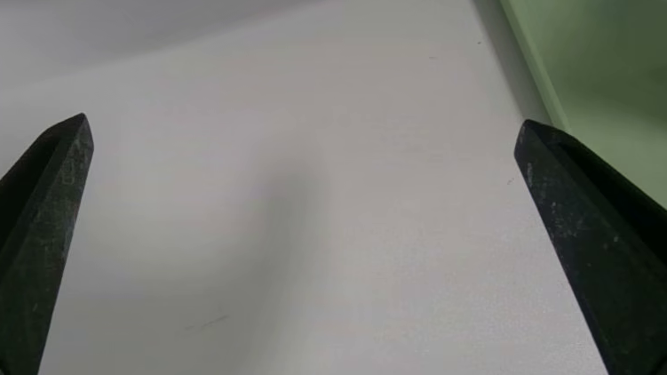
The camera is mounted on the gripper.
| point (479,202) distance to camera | 23.4 cm |
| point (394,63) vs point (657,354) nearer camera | point (657,354) |
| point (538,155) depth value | 12.0 cm |
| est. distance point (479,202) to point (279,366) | 10.0 cm |
